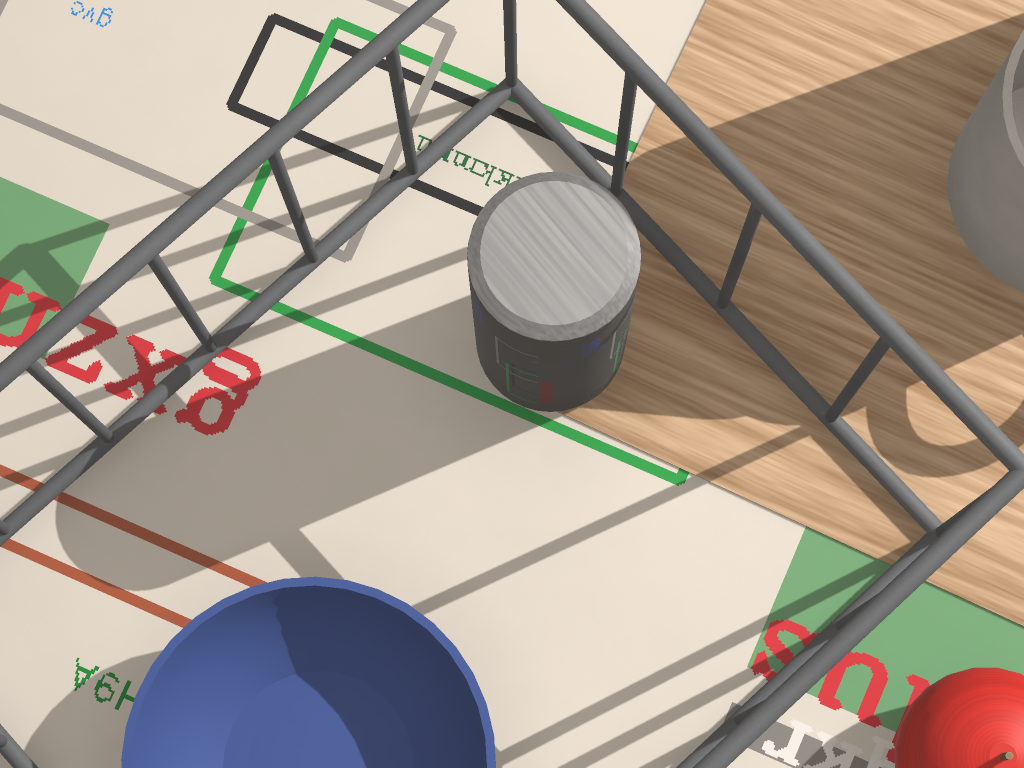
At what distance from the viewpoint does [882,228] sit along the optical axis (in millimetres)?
869

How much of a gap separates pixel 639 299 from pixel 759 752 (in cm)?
16.6

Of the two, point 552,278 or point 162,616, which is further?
point 162,616

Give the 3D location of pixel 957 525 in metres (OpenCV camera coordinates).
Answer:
(0.128, 0.041, 0.694)

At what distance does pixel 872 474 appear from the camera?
84.8 cm

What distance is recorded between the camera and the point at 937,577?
2.776ft

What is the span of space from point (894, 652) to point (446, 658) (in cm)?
16.0

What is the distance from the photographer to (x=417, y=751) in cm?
83.1

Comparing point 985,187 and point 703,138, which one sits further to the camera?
point 985,187

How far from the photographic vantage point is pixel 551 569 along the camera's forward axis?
2.784 ft

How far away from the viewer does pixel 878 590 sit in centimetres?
83.8

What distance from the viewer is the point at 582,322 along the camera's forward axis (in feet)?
2.387

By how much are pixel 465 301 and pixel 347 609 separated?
12.3cm

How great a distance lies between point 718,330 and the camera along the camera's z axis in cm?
86.3

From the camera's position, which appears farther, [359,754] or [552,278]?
[359,754]

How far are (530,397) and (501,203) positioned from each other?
0.114m

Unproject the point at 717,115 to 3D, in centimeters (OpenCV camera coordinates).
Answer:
(7.5, -9.8, 87.7)

